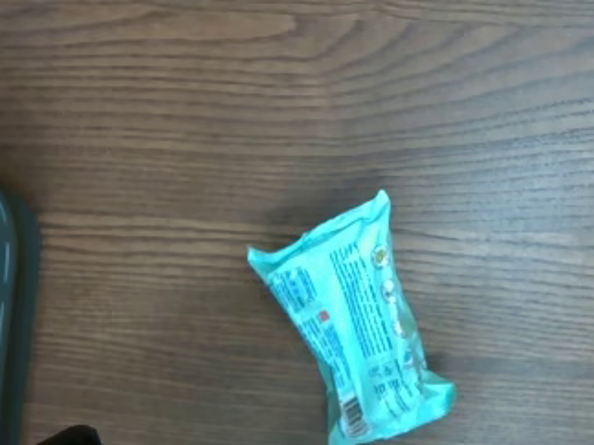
Prompt: Is pixel (380, 378) or pixel (28, 385) the nearer one?
Response: pixel (380, 378)

Prompt: What's the length of the vector from pixel (101, 143) to pixel (171, 218) in cm? Round it.
Response: 6 cm

Prompt: Tell me the distance from the viewpoint to pixel (266, 312). Report lengths in cm. Round it.
Response: 35 cm

Prompt: How far does pixel (171, 218) lie from the point of view of this shot in cm? Round it.
Response: 37 cm

